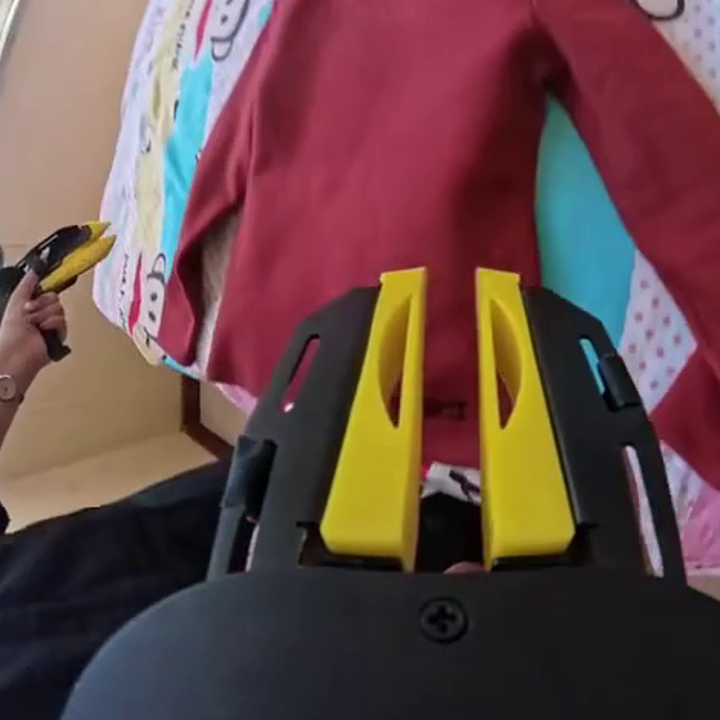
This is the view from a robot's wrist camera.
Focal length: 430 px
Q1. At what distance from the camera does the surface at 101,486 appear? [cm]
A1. 159.7 centimeters

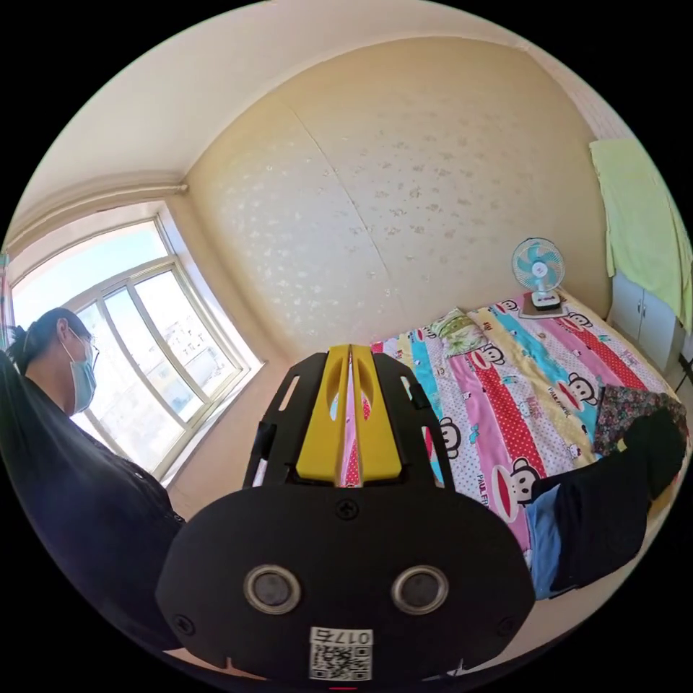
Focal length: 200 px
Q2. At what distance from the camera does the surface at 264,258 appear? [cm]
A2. 179.7 centimeters

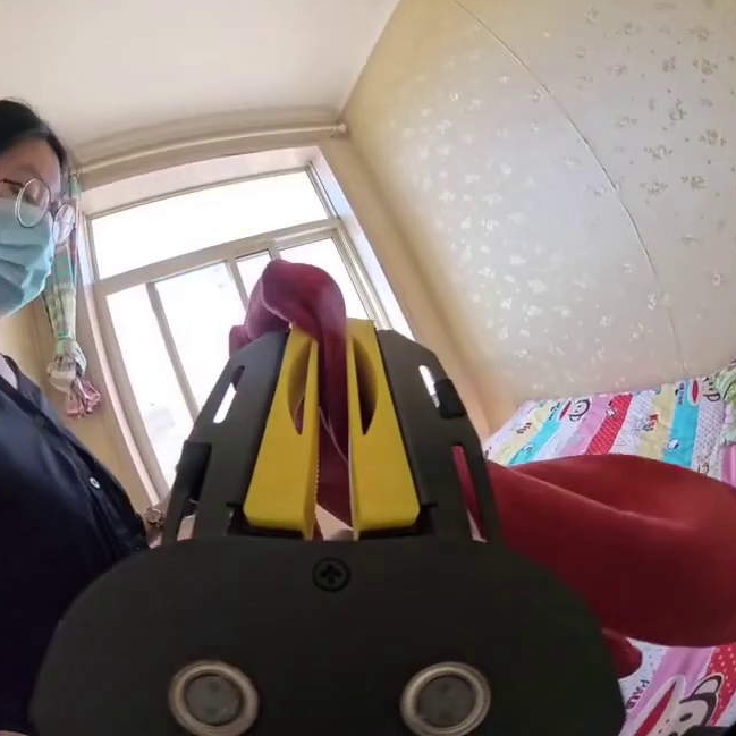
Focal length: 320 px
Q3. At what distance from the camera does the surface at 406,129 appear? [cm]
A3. 184.6 centimeters

